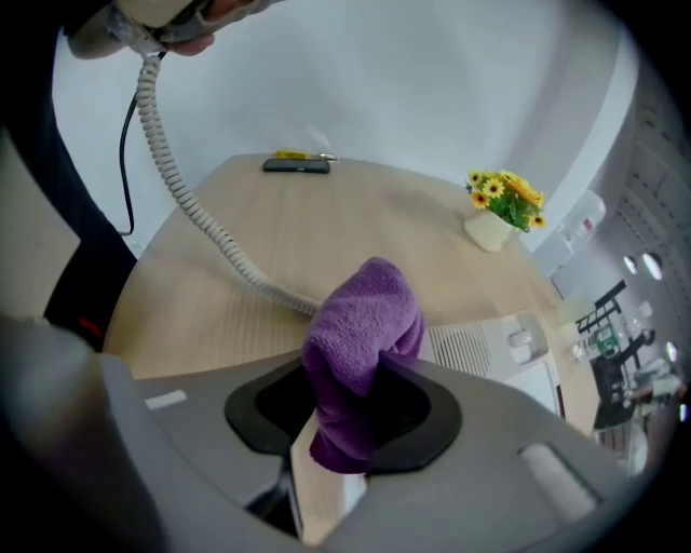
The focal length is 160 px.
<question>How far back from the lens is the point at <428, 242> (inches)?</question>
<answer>10.5 in</answer>
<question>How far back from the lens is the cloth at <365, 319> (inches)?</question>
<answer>3.3 in</answer>
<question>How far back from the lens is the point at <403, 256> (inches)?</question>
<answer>9.2 in</answer>
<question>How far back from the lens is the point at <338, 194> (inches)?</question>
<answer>12.4 in</answer>
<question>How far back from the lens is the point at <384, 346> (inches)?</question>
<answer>3.3 in</answer>
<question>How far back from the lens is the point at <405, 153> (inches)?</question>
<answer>20.4 in</answer>
